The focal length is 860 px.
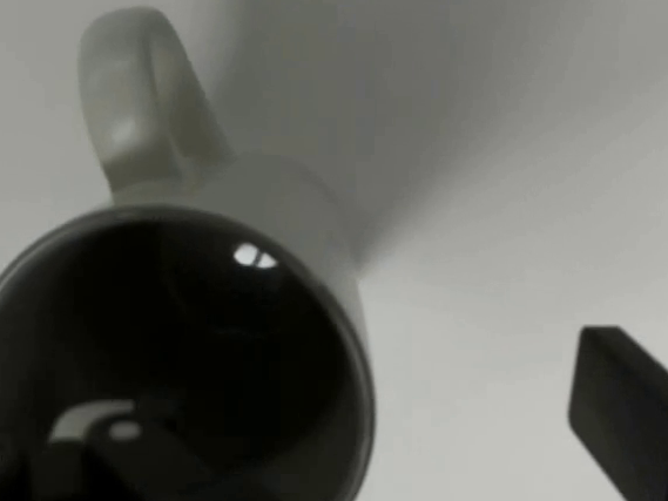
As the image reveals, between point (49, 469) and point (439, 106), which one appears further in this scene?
point (439, 106)

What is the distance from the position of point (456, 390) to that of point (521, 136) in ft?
0.283

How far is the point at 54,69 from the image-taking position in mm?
270

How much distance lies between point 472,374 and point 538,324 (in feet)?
0.088

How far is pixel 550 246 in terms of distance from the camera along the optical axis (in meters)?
0.281

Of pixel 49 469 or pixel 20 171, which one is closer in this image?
pixel 49 469

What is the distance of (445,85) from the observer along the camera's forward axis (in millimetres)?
268

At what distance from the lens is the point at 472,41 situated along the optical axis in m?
0.264

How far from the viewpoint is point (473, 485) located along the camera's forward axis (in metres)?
0.304

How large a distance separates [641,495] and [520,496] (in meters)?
0.166

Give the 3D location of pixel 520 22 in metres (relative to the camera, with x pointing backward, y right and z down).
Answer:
(-0.263, 0.054, -0.067)

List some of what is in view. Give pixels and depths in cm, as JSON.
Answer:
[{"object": "mug", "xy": [190, 330], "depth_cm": 27.4}]

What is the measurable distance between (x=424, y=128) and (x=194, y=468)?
0.182 m

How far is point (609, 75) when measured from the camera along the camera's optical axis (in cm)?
26.6

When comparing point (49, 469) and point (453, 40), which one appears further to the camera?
point (453, 40)

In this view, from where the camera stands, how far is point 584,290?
0.284 metres

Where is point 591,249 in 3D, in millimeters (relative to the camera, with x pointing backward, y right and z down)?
(-280, 79, 0)

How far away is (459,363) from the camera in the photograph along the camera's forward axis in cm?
29.2
